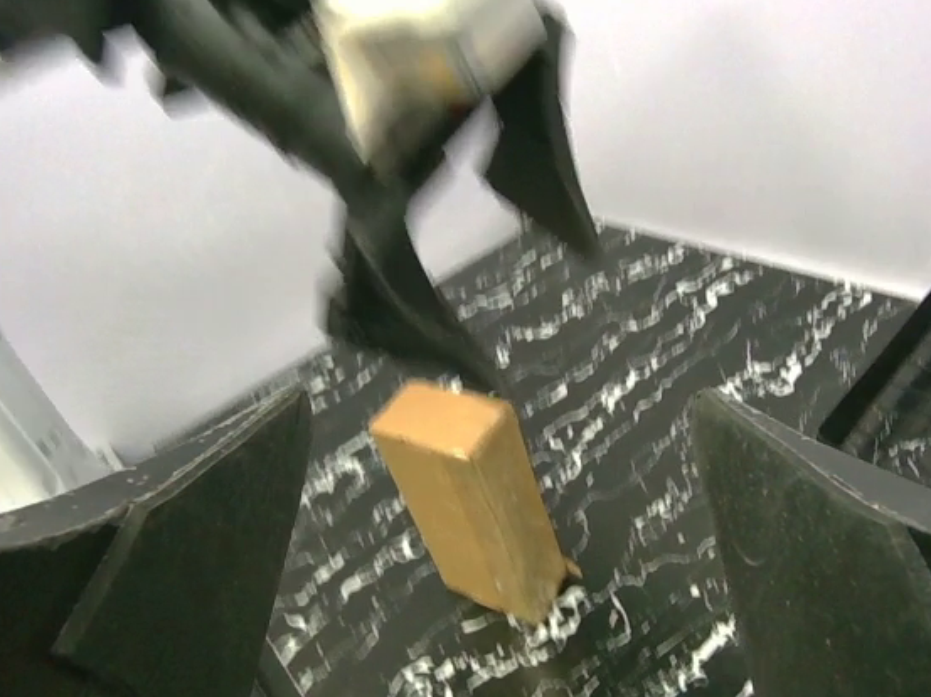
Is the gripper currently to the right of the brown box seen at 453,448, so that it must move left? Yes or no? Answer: Yes
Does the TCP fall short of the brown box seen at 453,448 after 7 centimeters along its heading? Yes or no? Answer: Yes
